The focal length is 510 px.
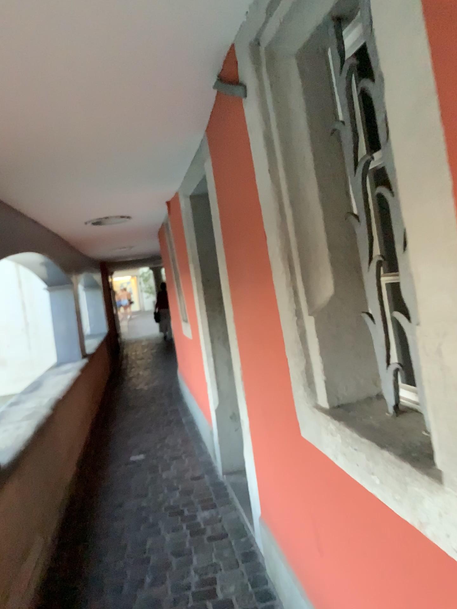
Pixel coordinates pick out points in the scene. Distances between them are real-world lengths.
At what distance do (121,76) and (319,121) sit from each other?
2.11 feet

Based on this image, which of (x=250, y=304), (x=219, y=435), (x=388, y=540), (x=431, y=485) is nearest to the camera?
(x=431, y=485)

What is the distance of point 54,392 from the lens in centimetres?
393

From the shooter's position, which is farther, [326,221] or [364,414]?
[326,221]

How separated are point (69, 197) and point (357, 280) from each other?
2.35 meters

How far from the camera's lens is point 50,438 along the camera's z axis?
3114mm

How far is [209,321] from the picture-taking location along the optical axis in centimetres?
348

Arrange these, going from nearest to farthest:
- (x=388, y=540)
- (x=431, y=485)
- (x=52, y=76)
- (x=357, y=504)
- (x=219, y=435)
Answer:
(x=431, y=485) → (x=388, y=540) → (x=357, y=504) → (x=52, y=76) → (x=219, y=435)

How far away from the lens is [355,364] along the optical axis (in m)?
1.33

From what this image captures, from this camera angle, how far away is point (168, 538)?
2726 mm

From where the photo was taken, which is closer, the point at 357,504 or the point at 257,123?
the point at 357,504

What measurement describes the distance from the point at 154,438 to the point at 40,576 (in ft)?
6.46

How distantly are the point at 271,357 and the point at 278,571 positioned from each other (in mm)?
1037

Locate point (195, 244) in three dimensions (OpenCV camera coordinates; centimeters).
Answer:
(-22, -39, 337)

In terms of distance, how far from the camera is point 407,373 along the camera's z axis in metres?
1.12

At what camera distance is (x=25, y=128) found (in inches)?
73.2

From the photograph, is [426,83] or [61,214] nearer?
[426,83]

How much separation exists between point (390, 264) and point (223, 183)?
855mm

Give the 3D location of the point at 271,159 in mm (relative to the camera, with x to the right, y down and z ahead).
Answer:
(116, -392, 1379)

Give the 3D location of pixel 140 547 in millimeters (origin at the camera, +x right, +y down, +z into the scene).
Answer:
(-456, 1259, 2669)

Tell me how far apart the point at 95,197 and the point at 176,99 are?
1.61 m

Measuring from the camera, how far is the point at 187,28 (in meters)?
1.32

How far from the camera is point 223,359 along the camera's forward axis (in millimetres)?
3063
